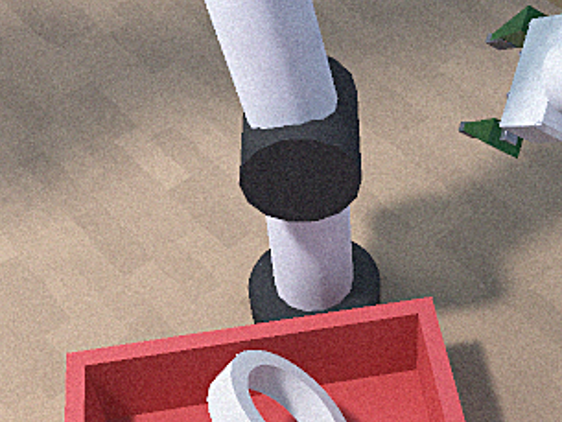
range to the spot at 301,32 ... 0.62 metres
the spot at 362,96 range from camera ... 1.02 metres
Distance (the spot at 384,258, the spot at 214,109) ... 0.25 metres
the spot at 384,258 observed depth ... 0.88 metres
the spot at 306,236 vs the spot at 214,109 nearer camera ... the spot at 306,236
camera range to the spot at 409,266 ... 0.87 metres
